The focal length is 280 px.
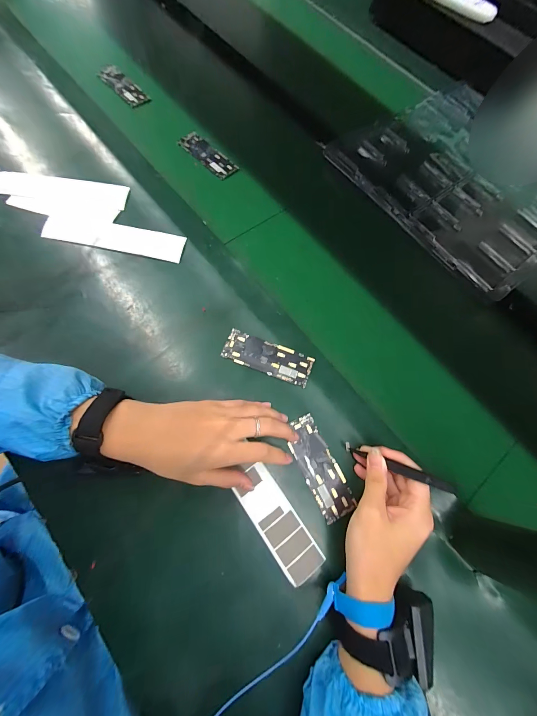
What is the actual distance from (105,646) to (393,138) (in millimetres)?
877

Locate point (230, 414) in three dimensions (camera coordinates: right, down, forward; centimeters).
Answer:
(-4.2, 6.2, 30.5)

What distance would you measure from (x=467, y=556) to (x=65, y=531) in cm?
45.3

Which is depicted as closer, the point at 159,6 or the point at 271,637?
the point at 271,637

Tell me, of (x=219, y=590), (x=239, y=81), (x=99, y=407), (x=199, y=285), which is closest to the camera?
(x=99, y=407)

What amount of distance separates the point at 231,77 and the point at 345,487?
2.937 feet

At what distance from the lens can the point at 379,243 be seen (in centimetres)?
67.7

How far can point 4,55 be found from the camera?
1.787ft

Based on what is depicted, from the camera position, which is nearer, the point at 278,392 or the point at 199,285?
the point at 278,392

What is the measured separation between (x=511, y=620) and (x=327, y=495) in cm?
22.7

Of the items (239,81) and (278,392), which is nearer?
(278,392)

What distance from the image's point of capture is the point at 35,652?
215mm

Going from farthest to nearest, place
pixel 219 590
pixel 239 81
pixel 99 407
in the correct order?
pixel 239 81 > pixel 219 590 > pixel 99 407

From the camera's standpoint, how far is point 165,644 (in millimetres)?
292

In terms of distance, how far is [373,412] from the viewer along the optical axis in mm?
374

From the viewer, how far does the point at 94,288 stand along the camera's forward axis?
41.7 cm

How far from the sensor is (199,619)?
0.303 metres

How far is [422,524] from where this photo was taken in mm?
270

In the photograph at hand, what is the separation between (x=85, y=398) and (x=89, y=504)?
12.5 cm

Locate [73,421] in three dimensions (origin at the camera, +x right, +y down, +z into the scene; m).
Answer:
(-0.185, 0.061, 0.264)

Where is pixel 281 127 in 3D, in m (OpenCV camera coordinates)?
(0.029, -0.514, 0.619)

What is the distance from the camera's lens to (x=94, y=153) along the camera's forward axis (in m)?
0.493

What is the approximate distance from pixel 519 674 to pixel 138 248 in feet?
2.280
